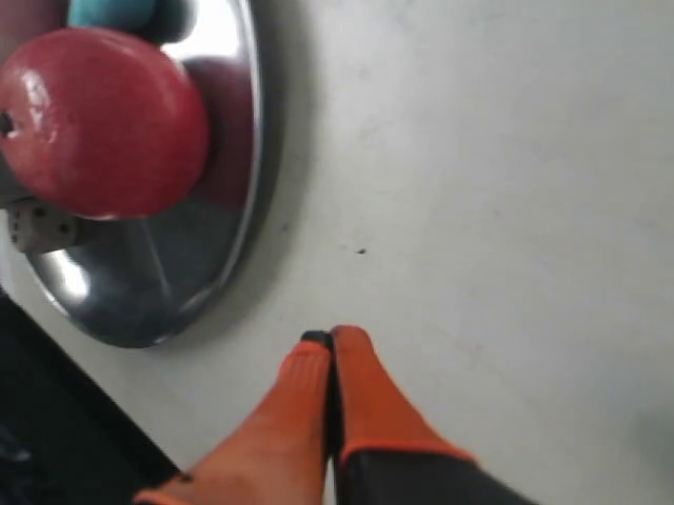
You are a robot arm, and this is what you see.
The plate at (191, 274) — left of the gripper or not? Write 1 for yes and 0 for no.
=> 1
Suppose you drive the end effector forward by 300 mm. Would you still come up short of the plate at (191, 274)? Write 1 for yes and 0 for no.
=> 0
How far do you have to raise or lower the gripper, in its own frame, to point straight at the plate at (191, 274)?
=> down by 37 mm
